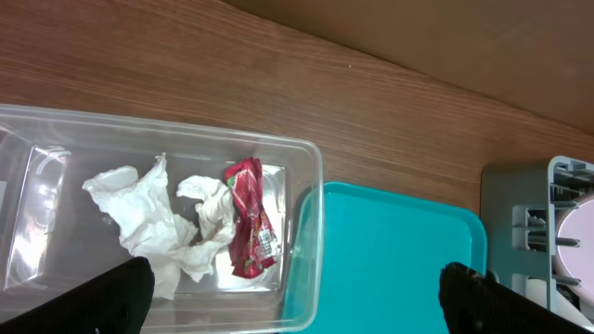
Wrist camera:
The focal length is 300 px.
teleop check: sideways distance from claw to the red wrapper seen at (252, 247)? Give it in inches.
Left: 2.0 inches
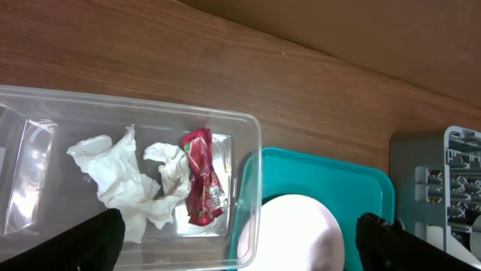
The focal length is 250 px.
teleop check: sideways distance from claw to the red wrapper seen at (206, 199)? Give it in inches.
Left: 2.0 inches
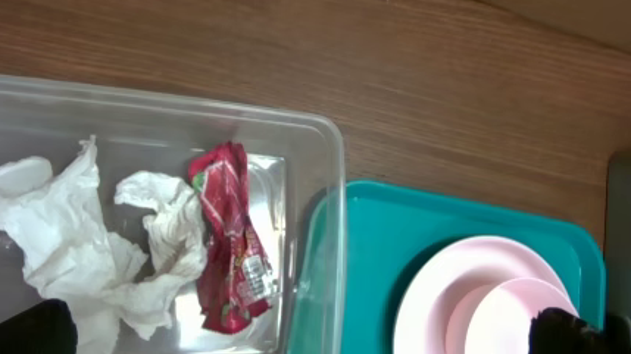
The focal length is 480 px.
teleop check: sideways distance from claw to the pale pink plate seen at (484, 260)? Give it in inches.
Right: 6.4 inches
